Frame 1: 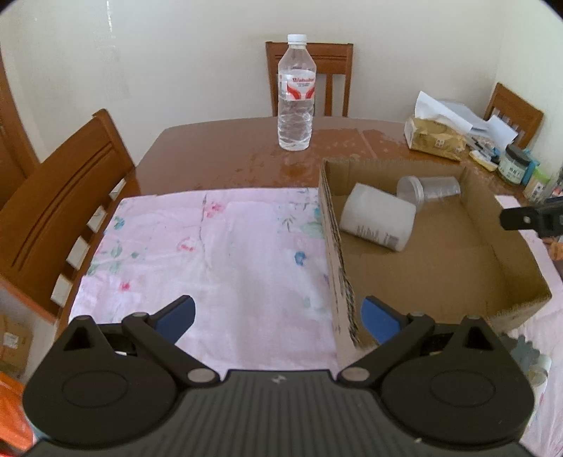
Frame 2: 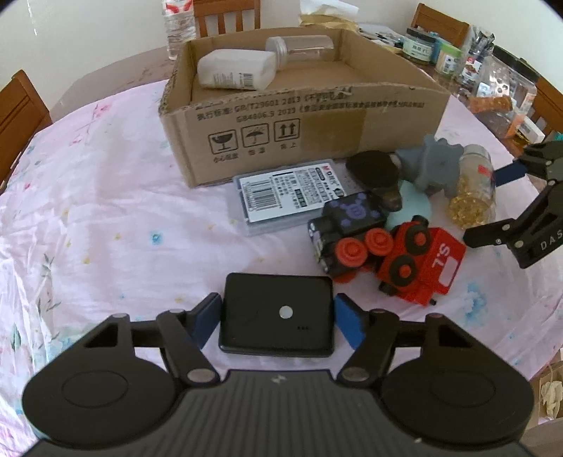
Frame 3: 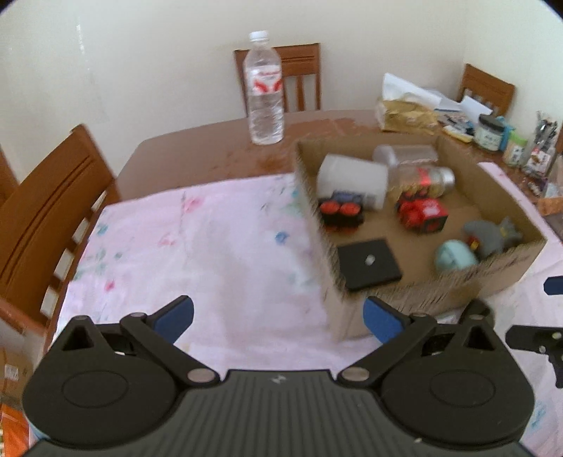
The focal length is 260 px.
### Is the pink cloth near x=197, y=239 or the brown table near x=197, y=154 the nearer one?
pink cloth

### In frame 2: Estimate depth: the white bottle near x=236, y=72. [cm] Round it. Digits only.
26

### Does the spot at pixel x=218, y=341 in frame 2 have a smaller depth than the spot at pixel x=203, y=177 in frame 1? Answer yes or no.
Yes

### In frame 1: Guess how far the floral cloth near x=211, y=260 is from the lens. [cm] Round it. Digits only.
31

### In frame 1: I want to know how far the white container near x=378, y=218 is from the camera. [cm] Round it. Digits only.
28

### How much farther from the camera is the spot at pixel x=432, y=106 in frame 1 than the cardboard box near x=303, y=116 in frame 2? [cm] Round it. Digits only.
24

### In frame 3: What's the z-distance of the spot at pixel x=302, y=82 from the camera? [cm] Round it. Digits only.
107

